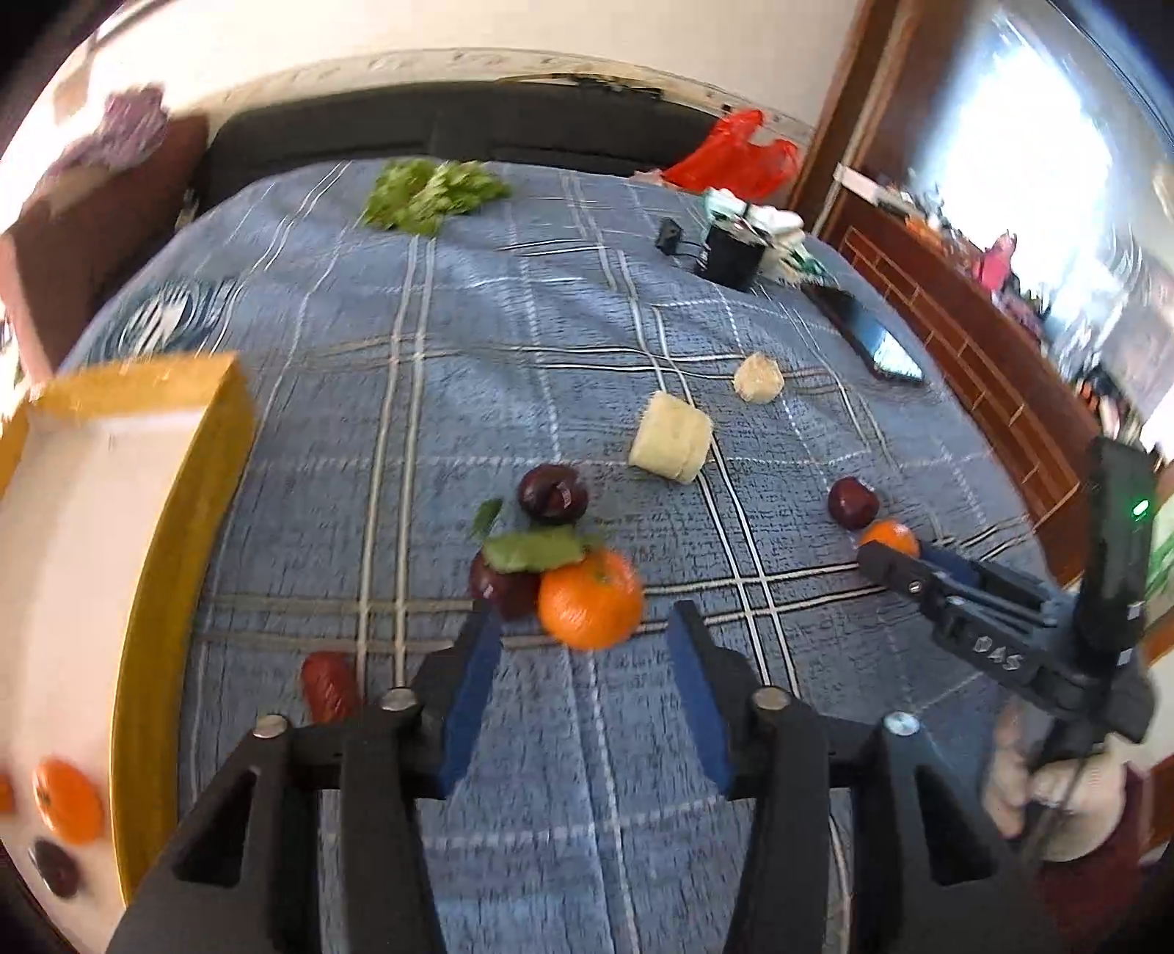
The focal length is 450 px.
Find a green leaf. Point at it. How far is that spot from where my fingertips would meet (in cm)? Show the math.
Where the fingertips would meet: at (584, 611), depth ≈ 13.1 cm
Green leaf: at (532, 551), depth ≈ 14.3 cm
Forward = object depth - fingertip depth = 14.3 - 13.1 = 1.2 cm
Right of the fingertips ≈ -1.7 cm
Down from the fingertips ≈ -1.6 cm
Straight-line distance = √(forward² + right² + down²) = √(1.2² + (-1.7)² + (-1.6)²) = 2.6 cm
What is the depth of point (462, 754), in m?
0.07
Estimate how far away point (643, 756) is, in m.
0.14
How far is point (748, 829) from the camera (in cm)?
12.2
